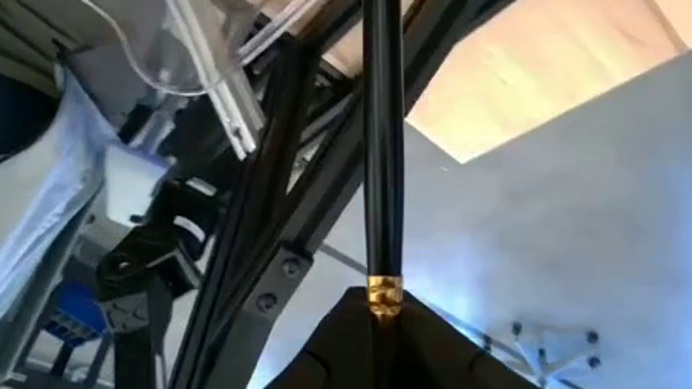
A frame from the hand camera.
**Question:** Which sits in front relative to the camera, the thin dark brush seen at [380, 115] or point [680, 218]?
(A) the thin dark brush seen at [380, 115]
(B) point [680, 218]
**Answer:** A

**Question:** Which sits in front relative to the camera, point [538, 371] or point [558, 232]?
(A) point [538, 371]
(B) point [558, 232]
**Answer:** B

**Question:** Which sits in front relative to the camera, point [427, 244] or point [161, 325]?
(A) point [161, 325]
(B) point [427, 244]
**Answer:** A

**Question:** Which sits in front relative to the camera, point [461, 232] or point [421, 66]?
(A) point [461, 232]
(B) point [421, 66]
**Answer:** B

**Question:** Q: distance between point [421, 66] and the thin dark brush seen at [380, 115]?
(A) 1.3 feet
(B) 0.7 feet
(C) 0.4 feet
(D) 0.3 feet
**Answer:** C

